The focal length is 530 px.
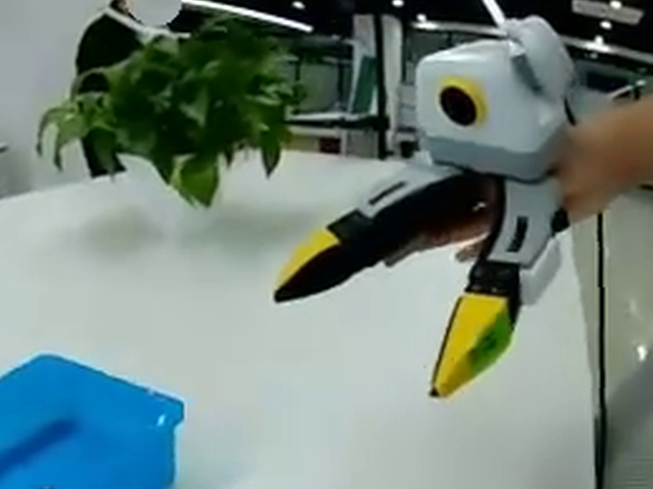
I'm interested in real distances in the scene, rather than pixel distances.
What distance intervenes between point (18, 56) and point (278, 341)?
10.407 ft

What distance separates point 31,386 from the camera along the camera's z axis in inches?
11.81

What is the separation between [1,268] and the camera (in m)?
0.631

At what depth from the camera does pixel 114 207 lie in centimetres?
99.4

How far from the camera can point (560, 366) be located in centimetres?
48.3

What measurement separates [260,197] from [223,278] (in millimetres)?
516

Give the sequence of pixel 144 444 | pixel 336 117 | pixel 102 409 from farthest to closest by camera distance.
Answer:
pixel 336 117
pixel 102 409
pixel 144 444

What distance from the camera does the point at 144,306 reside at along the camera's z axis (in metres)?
0.539

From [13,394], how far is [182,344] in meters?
0.188

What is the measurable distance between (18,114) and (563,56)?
3346 mm

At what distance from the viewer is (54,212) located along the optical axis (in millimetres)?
959

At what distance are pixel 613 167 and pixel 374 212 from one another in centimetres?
15.6

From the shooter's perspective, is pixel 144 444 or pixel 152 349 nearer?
pixel 144 444

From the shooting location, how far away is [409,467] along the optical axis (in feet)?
1.062

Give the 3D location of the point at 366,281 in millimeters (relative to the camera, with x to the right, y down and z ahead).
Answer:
(51, 44, 667)

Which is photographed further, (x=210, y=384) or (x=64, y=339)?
(x=64, y=339)

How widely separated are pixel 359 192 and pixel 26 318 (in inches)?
34.99

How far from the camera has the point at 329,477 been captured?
12.13 inches

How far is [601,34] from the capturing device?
5.084 meters

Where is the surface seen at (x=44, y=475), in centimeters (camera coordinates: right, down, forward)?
(-16.8, 13.9, 26.7)

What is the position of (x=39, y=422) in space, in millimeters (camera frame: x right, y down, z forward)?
(-190, 117, 304)

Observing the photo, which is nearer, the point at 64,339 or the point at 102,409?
the point at 102,409

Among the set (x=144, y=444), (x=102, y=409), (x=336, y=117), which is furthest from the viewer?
(x=336, y=117)
